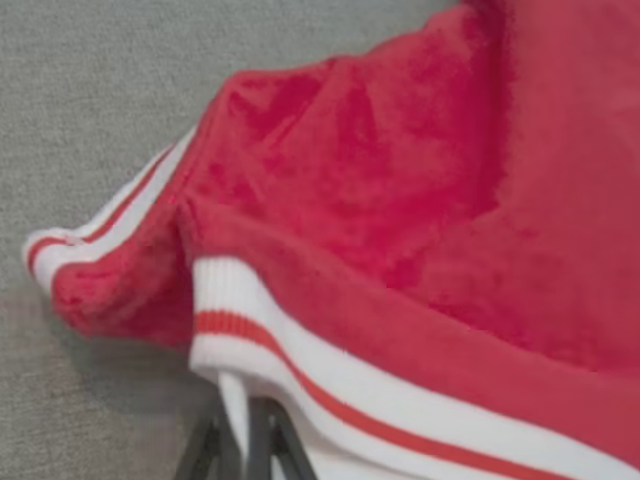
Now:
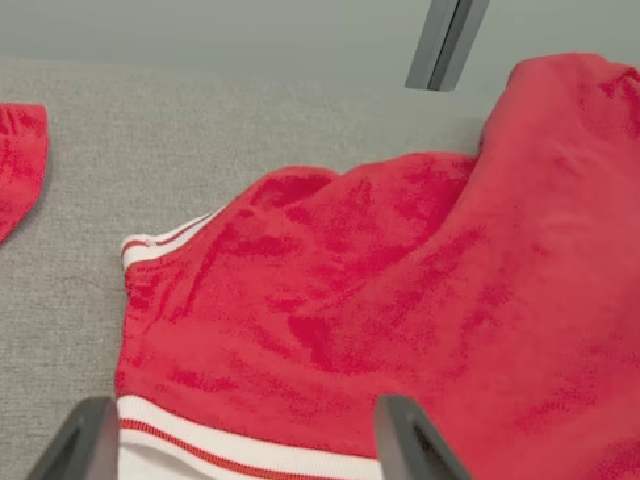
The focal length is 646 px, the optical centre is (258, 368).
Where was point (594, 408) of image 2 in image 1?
out of view
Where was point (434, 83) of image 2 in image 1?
out of view
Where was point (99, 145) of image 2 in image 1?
out of view
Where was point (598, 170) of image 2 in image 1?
[638, 13]
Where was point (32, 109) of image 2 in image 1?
out of view
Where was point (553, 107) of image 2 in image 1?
out of view
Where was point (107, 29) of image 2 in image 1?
out of view
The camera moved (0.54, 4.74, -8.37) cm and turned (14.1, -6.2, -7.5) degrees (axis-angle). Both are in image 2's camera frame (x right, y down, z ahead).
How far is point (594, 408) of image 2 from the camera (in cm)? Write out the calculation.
Match in image 1: out of view, so can't triangulate
Depth ≈ 23.6 cm
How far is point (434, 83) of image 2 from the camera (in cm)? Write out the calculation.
Match in image 1: out of view, so can't triangulate
Depth ≈ 73.3 cm
